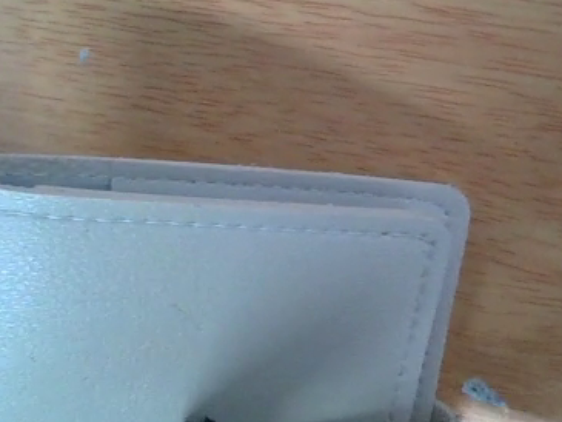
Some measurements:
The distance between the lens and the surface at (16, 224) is 0.078 meters.
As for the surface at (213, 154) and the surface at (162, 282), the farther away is the surface at (213, 154).
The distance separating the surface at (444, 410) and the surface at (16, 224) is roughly 0.076 meters.
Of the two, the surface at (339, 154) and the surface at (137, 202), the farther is the surface at (339, 154).
